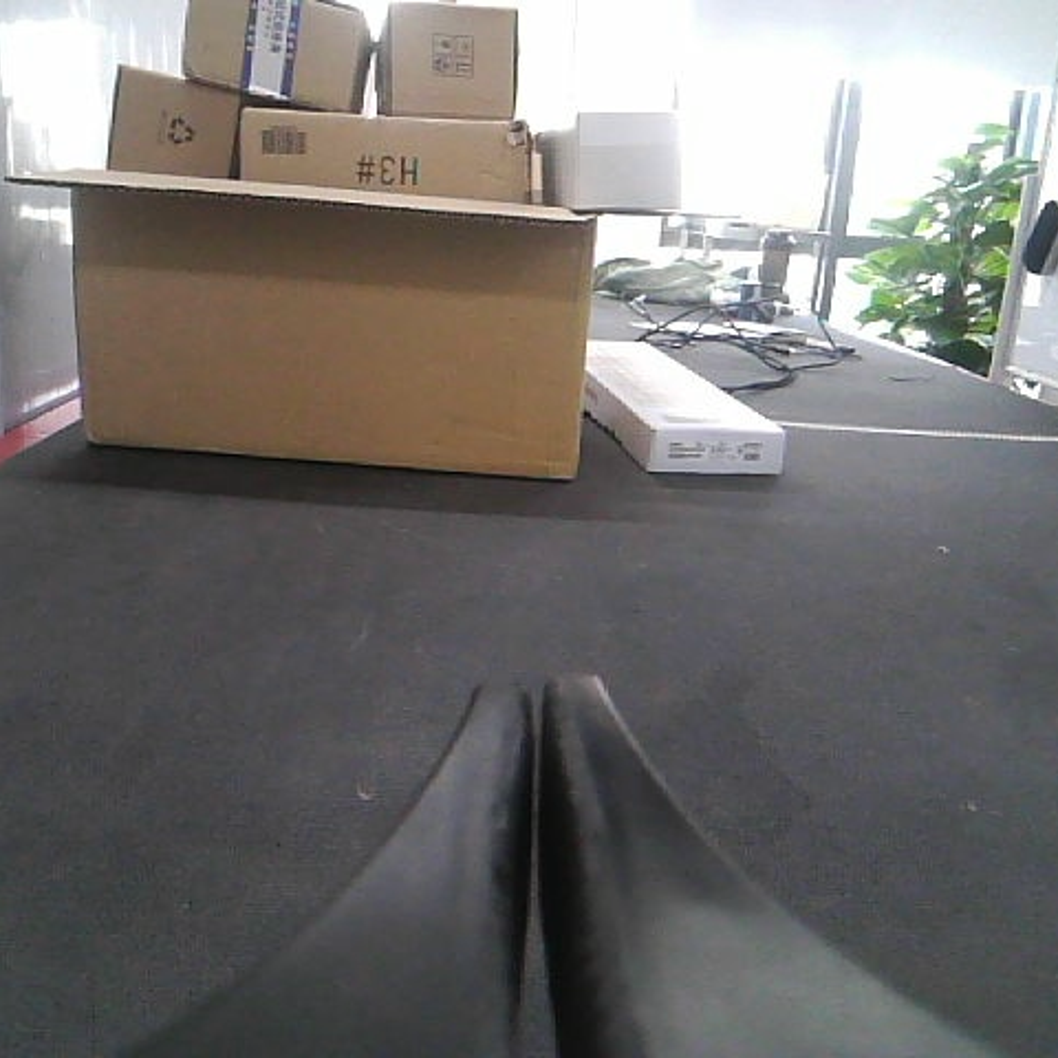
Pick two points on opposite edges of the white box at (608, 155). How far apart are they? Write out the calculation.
Actual size ≈ 7.3 cm
Edges: (608, 113), (608, 210)
Size in the image = 210 - 113 = 97 px
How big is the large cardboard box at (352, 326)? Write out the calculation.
Actual size ≈ 43.9 cm
Edges: (77, 305), (585, 344)
Size in the image = √((585 - 77)² + (344 - 305)²) = 509 px
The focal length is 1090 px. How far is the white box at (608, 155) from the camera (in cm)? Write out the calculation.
Distance = focal length · actual size / size in the image = 1090 · 7.3 / 97 = 82.0 cm
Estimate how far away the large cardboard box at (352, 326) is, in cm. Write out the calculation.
Distance = focal length · actual size / size in the image = 1090 · 43.9 / 509 = 94.0 cm
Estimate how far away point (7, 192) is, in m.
1.062
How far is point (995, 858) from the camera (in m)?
0.460
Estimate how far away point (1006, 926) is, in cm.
41.7
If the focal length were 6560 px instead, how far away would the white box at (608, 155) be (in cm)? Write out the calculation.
Distance = focal length · actual size / size in the image = 6560 · 7.3 / 97 = 493.7 cm
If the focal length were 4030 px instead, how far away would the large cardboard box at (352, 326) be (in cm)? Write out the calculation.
Distance = focal length · actual size / size in the image = 4030 · 43.9 / 509 = 347.6 cm
